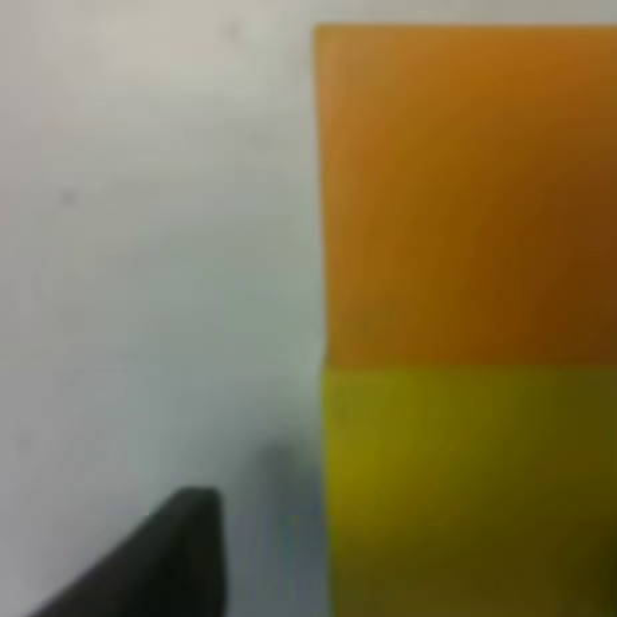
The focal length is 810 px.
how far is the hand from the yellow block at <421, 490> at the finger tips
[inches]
Approx. 0.5 inches
